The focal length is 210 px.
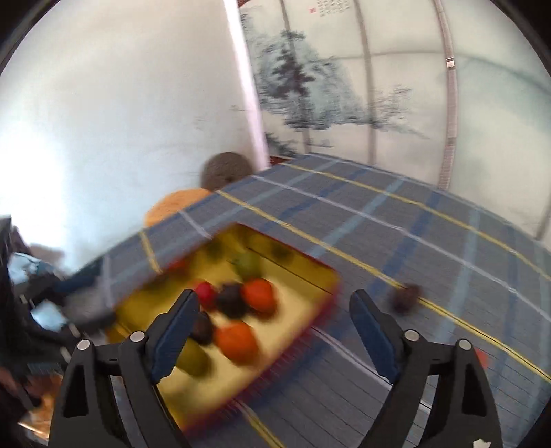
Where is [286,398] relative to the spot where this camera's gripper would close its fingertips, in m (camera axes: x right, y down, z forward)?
(0.010, 0.109, 0.021)

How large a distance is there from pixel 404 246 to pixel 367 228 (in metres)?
0.069

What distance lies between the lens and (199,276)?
11.32 inches

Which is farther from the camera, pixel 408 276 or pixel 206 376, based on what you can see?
pixel 408 276

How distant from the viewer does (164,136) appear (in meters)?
1.282

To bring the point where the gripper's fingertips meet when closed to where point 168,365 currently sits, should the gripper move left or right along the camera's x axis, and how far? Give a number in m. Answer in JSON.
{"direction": "left", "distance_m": 0.045}

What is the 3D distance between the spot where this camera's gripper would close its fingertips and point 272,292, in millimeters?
99

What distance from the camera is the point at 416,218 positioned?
1.049ft

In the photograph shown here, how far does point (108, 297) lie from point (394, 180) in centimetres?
65.2

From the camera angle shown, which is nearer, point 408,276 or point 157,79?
point 408,276

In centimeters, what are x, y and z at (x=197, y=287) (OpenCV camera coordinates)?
(-9.4, 6.3, 24.0)

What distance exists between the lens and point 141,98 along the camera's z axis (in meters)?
1.035

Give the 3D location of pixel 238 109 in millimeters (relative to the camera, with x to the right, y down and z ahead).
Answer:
(-297, -1051, 1513)

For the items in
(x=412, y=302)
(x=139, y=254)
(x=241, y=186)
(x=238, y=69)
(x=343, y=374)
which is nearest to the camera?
(x=343, y=374)

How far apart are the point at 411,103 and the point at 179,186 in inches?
63.27

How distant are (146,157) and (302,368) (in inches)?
63.82

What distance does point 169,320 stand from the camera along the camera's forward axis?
8.0 cm

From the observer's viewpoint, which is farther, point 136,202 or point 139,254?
point 136,202

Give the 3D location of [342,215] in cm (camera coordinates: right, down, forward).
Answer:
(12.0, -3.7, 36.0)

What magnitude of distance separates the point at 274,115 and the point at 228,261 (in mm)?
1469

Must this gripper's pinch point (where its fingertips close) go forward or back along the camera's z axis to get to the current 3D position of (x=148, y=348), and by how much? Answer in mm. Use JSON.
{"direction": "back", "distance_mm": 67}

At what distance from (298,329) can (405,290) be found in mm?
126

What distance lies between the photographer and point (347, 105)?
3.124ft

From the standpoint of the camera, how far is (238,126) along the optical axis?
5.235 ft

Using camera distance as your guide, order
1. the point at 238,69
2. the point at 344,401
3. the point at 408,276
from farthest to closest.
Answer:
the point at 238,69 → the point at 408,276 → the point at 344,401

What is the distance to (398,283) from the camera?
228 millimetres

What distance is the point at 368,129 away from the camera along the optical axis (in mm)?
938
